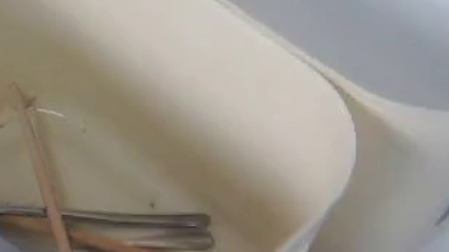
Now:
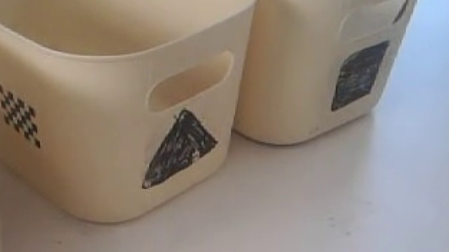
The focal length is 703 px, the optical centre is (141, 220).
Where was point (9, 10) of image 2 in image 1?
out of view
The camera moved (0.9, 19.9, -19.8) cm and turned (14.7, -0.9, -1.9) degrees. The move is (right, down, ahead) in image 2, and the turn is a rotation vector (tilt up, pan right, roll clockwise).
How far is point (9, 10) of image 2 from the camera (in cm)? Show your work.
In image 1: out of view, so can't triangulate
Depth by eye ≈ 64.1 cm
